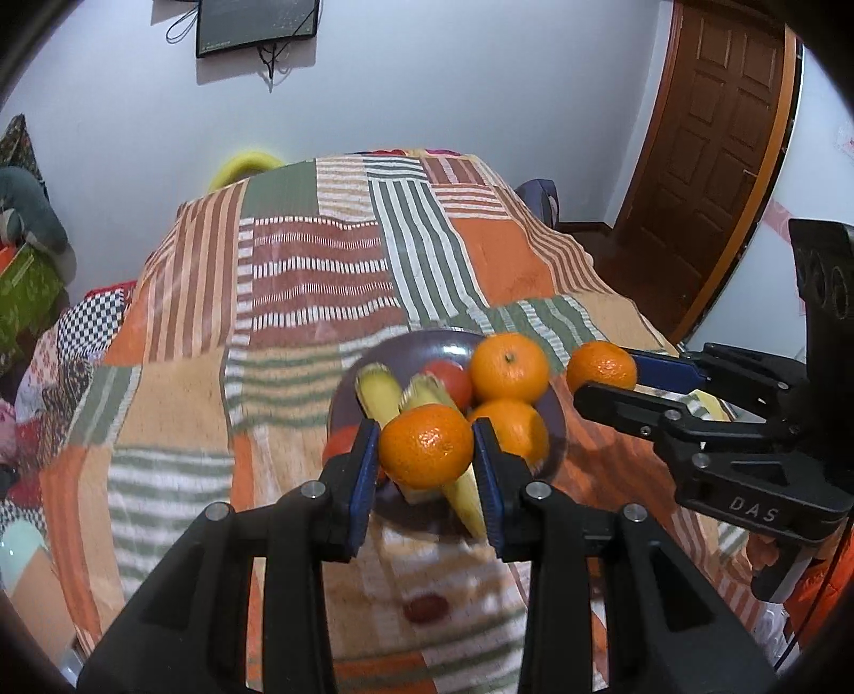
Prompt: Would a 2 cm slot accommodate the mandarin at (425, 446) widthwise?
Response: No.

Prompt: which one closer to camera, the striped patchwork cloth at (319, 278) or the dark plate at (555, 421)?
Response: The dark plate.

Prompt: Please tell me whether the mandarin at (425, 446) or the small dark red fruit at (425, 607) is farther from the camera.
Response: The small dark red fruit.

